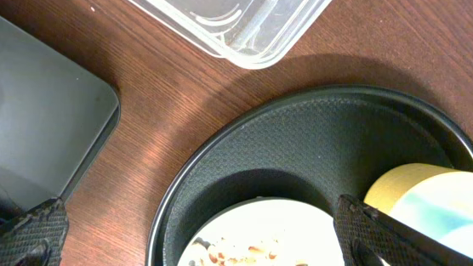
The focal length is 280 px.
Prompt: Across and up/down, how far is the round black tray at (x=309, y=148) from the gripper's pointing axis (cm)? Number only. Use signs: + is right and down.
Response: [10.5, 7.8]

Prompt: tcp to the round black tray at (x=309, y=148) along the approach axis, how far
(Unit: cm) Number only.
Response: 15.9

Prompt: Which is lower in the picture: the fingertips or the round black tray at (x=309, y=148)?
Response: the fingertips

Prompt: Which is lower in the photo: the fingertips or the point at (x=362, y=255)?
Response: the point at (x=362, y=255)

